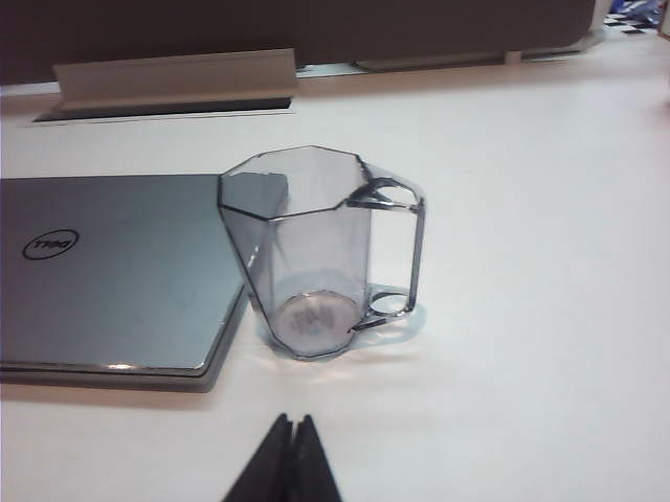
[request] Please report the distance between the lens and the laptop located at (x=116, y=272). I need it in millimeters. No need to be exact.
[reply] around 330 mm
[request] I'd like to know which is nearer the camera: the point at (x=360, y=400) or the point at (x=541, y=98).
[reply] the point at (x=360, y=400)
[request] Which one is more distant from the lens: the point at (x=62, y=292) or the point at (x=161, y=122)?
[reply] the point at (x=161, y=122)
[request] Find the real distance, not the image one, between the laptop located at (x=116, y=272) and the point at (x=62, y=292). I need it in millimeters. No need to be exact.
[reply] around 35 mm
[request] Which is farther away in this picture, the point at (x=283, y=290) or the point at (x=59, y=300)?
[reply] the point at (x=59, y=300)
